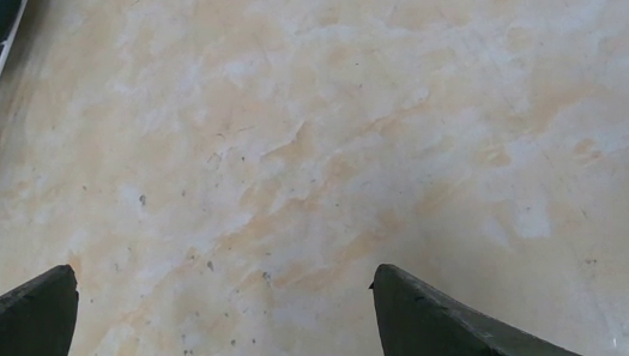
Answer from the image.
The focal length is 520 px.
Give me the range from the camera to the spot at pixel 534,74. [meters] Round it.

about 0.21 meters

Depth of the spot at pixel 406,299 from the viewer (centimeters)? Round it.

about 12 centimeters

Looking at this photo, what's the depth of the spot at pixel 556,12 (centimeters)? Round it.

about 22 centimeters

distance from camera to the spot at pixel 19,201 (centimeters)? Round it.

about 30 centimeters

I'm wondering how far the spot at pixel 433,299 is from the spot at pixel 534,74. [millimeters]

about 129 millimeters

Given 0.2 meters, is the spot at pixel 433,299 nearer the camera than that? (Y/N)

Y

